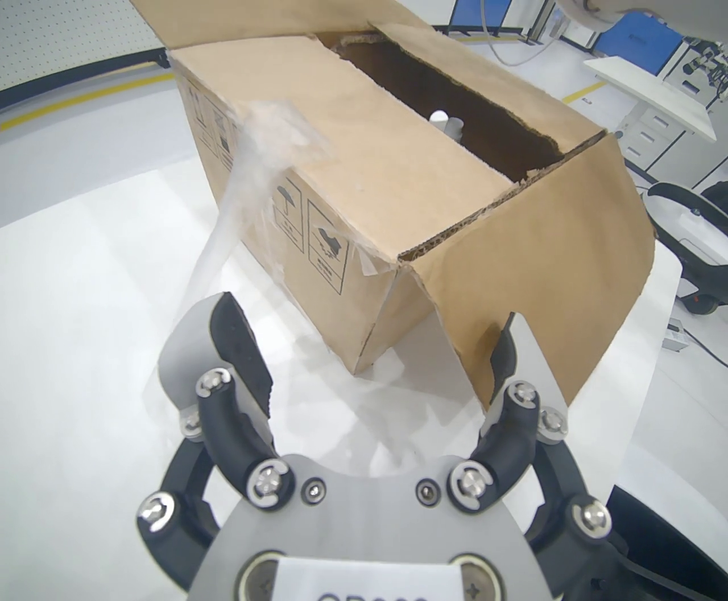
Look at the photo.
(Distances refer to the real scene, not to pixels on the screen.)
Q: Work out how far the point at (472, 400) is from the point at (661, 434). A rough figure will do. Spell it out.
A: one hundred thirty-nine centimetres
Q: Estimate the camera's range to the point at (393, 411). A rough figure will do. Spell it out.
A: twenty-four centimetres
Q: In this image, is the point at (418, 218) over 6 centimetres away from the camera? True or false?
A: true
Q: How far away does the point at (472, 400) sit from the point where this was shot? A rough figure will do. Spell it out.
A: twenty-five centimetres
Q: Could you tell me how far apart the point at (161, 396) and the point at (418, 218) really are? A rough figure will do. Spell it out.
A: twenty-four centimetres
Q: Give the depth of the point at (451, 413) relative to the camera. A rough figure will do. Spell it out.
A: twenty-four centimetres
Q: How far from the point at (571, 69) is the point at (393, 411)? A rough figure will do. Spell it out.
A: five hundred fifty-one centimetres
